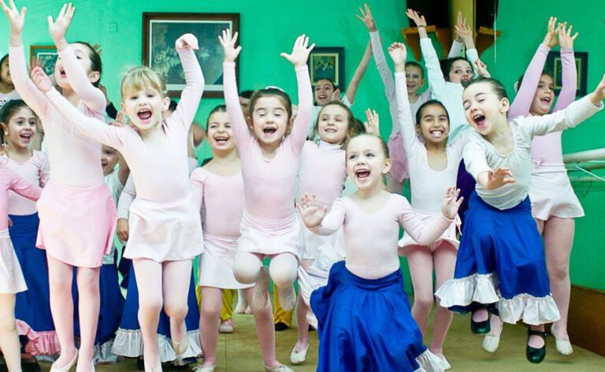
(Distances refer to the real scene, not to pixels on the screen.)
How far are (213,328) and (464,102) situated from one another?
56.6 inches

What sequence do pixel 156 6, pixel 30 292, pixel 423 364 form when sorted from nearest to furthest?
pixel 423 364, pixel 30 292, pixel 156 6

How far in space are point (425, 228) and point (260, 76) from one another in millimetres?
2847

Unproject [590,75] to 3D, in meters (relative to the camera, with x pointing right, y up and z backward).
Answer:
(1.48, 0.57, -4.18)

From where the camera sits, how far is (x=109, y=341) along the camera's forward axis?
150 inches

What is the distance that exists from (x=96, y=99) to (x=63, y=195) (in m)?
0.41

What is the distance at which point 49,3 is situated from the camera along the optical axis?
5.55 metres

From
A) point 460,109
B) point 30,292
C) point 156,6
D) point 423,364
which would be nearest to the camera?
point 423,364

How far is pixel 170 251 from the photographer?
10.5 ft

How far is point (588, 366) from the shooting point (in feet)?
12.2

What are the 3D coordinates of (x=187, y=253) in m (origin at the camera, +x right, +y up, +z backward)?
(-0.45, -0.27, -3.23)

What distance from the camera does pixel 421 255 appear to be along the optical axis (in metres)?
3.64

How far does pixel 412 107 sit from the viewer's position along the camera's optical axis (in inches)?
195

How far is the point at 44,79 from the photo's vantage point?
3.12m

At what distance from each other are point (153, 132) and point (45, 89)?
0.44 metres

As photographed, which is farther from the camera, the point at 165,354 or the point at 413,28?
the point at 413,28

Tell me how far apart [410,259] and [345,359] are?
0.79m

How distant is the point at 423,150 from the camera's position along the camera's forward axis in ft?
12.5

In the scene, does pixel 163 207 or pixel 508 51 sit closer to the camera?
pixel 163 207

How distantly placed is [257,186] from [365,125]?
0.69 metres

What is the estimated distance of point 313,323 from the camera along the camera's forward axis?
3893 millimetres

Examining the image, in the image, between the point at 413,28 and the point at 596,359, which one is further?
the point at 413,28

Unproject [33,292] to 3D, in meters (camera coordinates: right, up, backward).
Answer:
(-1.23, -0.49, -3.74)
